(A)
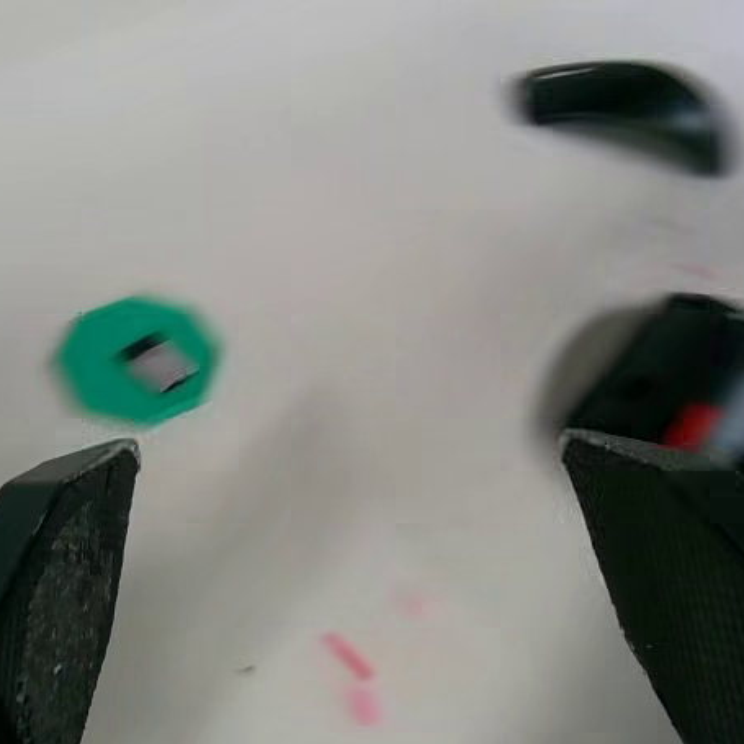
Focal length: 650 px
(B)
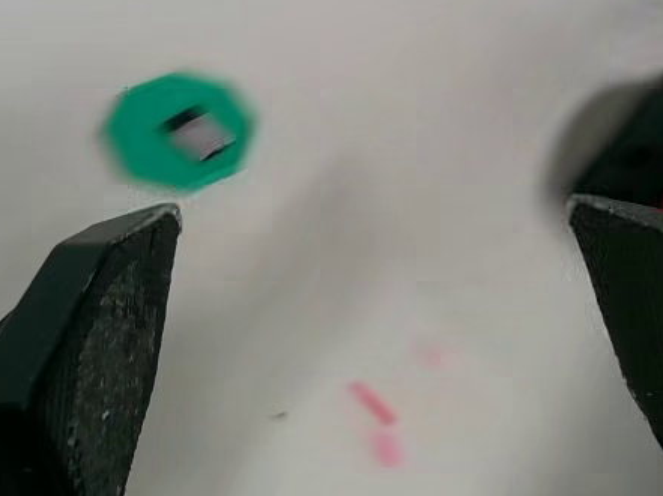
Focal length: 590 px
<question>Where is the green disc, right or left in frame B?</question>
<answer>left</answer>
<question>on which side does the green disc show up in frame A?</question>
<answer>left</answer>
